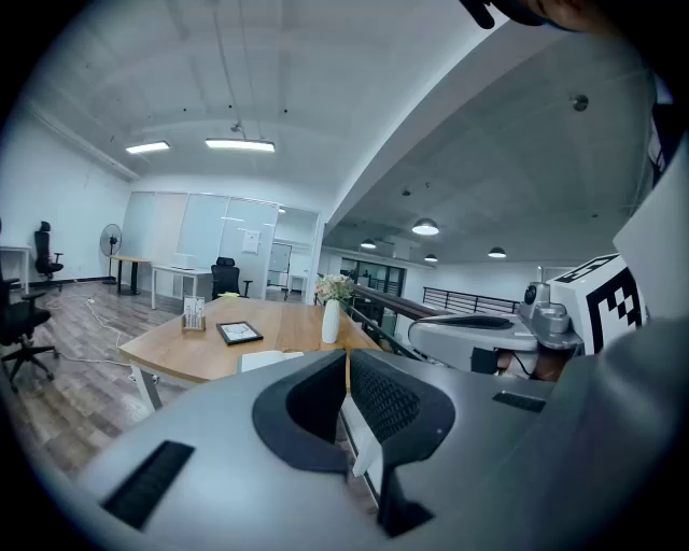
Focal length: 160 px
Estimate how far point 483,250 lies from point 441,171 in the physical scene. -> Approximately 326.3 cm.
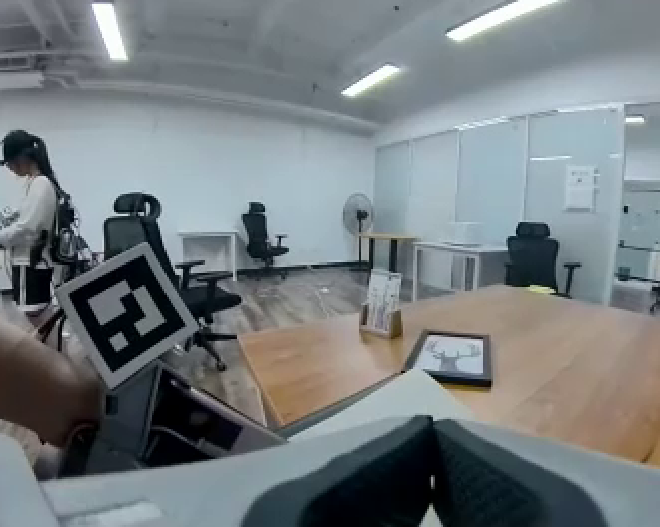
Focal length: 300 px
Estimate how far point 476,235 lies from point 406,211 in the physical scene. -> Approximately 206.0 cm.
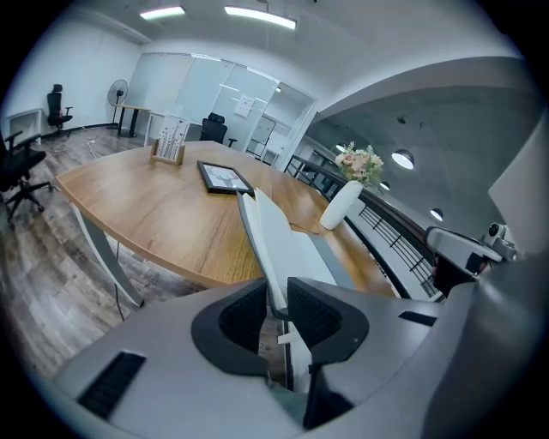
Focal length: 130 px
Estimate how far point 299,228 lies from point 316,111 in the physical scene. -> Approximately 354.6 cm.
